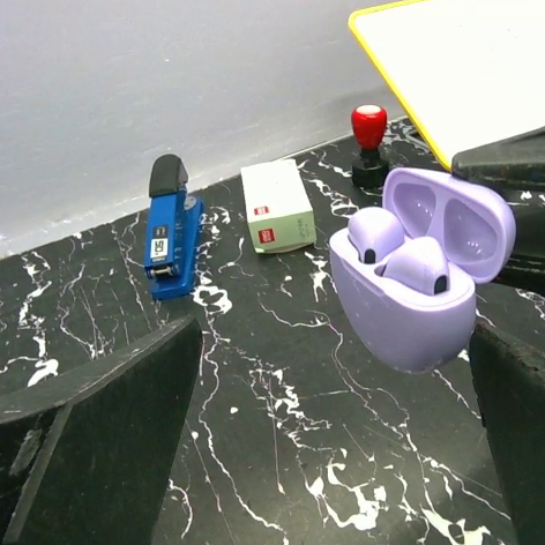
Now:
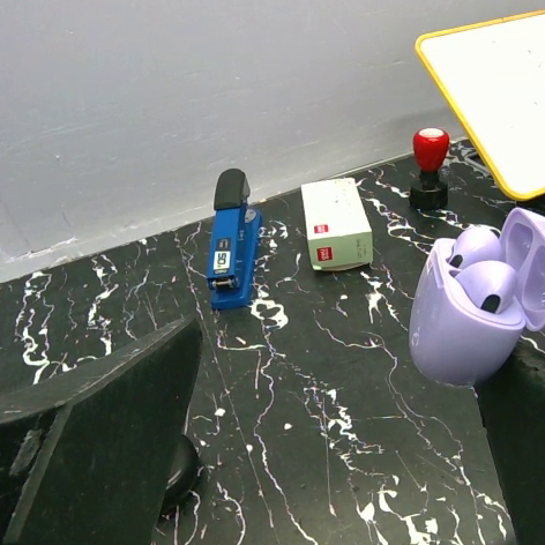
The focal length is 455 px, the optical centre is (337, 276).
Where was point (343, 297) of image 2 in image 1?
[287, 278]
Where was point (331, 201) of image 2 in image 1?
[272, 182]
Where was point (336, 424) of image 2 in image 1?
[283, 403]
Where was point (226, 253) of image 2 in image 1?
[164, 240]
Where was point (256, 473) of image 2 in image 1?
[203, 460]
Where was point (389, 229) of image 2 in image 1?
[333, 208]
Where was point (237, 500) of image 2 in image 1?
[183, 488]
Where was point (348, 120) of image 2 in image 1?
[287, 102]
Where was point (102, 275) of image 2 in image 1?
[33, 272]
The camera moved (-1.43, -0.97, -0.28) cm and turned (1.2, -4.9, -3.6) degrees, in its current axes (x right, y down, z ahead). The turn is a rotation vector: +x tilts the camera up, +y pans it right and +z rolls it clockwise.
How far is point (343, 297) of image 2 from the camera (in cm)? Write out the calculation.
In image 1: (287, 278)
Lens distortion: small
Without the rotation = (287, 278) rotated by (-1.2, 4.9, 3.6) degrees = (326, 286)
Parallax in x = 326 - 343 = -17 px
Pixels from centre = 326 - 337 = -11 px
Depth = (focal length · move right - pixels from centre · move ahead) / parallax = (455 · (-1.43) - (-11) · (-0.28)) / (-17) = (-650.65 - 3.08) / (-17) = -653.73 / (-17) = 38.5 cm
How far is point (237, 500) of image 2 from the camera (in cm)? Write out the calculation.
In image 1: (183, 488)
Lens distortion: small
Without the rotation = (183, 488) rotated by (-1.2, 4.9, 3.6) degrees = (211, 485)
Parallax in x = 211 - 237 = -26 px
Pixels from centre = 211 - 337 = -126 px
Depth = (focal length · move right - pixels from centre · move ahead) / parallax = (455 · (-1.43) - (-126) · (-0.28)) / (-26) = (-650.65 - 35.28) / (-26) = -685.93 / (-26) = 26.4 cm
